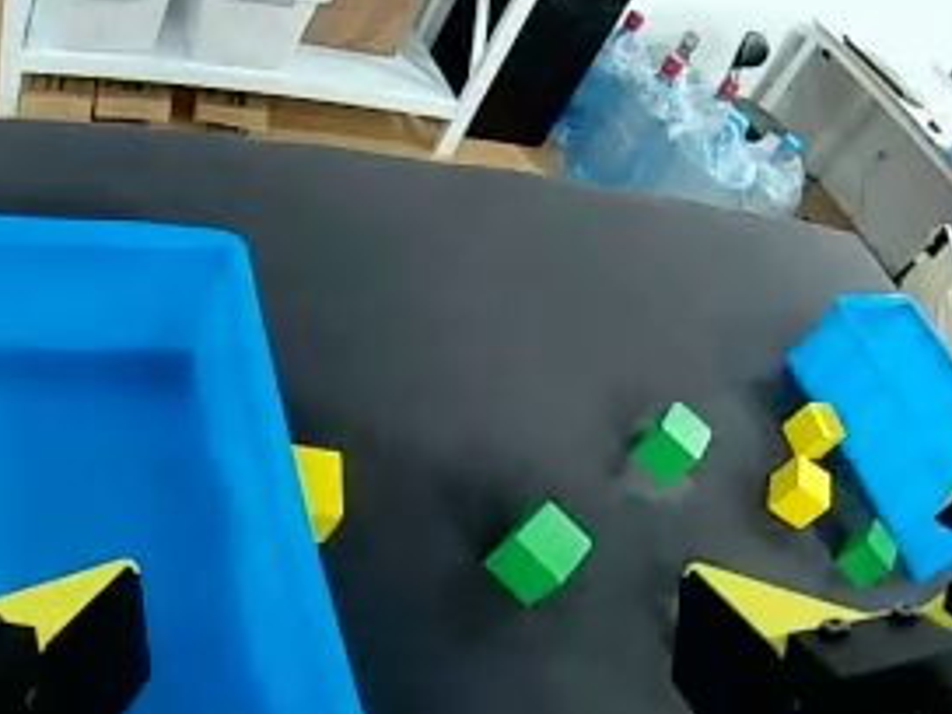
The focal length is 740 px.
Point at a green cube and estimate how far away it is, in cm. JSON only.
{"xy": [540, 554], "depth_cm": 30.0}
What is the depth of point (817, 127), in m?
2.89
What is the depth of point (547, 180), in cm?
57.6
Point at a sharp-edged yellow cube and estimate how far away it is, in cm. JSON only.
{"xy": [316, 456], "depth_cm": 29.6}
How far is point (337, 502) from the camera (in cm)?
29.1
